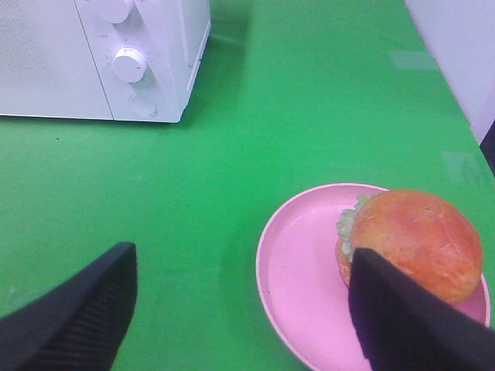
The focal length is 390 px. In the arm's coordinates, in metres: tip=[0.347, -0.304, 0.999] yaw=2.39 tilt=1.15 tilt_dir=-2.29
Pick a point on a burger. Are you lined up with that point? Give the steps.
Burger: pixel (409, 244)
Where the gripper would land if lowered vertically: below the image
Gap right in the image ≈ 0.117 m
Gap up in the image ≈ 0.104 m
Image right, in the arm's axes = (cos(yaw), sin(yaw)) = (cos(2.39), sin(2.39)) = (-0.731, 0.683)
Image up, in the arm's axes = (-sin(yaw), cos(yaw)) = (-0.683, -0.731)
Move = gap right * image right + gap up * image up = 0.117 * (-0.731, 0.683) + 0.104 * (-0.683, -0.731) = (-0.157, 0.004) m
New position = tip + move = (0.347, -0.304) + (-0.157, 0.004) = (0.190, -0.300) m
Length of the move = sqrt((-0.157)^2 + 0.004^2) = 0.157 m
Lined up (within 0.02 m)? 0.157 >= 0.02, so no
